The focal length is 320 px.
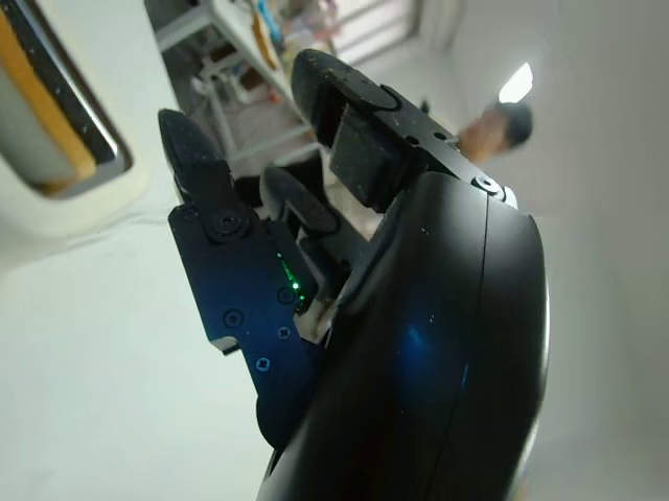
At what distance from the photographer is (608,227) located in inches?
99.62

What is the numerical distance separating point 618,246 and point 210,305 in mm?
3409

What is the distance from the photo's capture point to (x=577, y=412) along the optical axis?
289.0cm

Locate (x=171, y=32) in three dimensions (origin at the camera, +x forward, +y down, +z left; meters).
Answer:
(1.154, -0.791, 0.568)

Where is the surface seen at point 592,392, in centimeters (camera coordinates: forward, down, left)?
(285.6, 135.2, -245.8)

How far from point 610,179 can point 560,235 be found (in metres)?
0.73

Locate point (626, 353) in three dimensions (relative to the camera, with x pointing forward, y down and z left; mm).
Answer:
(2709, 939, -2647)

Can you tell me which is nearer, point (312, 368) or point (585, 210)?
point (312, 368)

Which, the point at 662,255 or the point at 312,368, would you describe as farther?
the point at 662,255

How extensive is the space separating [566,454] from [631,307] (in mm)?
1485

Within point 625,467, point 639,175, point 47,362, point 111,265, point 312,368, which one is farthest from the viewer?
point 625,467

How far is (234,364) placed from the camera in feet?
1.76

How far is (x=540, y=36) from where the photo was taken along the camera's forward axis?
2507 mm

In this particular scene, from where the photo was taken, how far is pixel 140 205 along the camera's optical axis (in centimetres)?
43.4

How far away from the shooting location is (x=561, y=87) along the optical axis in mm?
2502

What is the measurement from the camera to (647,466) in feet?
8.32

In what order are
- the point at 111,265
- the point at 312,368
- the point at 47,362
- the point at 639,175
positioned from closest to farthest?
the point at 312,368 < the point at 47,362 < the point at 111,265 < the point at 639,175

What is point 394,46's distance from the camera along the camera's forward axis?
384.0 centimetres

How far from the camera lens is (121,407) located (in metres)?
0.33

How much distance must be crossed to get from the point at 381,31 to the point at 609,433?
4663mm

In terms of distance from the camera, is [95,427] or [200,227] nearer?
[200,227]

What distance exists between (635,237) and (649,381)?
1.29 m

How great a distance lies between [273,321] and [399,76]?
4.33m
